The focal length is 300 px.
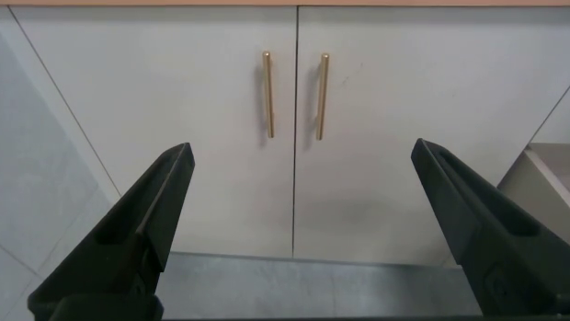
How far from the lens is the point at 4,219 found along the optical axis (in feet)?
1.40

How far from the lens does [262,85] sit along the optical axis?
1.422ft

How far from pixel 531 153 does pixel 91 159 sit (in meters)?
0.80

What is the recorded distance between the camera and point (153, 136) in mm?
509

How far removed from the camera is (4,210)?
42.7 cm

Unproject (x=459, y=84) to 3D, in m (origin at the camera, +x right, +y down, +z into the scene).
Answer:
(0.245, -0.108, 0.425)

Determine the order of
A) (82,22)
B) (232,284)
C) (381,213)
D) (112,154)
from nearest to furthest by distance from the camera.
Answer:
1. (82,22)
2. (112,154)
3. (381,213)
4. (232,284)

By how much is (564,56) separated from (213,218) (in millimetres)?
646

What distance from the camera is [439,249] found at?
735mm

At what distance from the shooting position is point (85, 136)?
1.704 ft

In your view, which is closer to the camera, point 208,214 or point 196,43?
point 196,43

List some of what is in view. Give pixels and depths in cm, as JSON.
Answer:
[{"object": "cupboard doors", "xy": [219, 161], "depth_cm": 54.4}]

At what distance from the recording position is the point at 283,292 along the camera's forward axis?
32.83 inches

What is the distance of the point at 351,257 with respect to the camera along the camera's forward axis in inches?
30.29

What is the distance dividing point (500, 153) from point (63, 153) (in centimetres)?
76.4

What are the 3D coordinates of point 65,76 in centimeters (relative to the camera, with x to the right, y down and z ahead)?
(-32.6, -12.4, 43.9)

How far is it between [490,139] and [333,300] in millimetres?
571

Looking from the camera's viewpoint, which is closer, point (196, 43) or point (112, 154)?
point (196, 43)
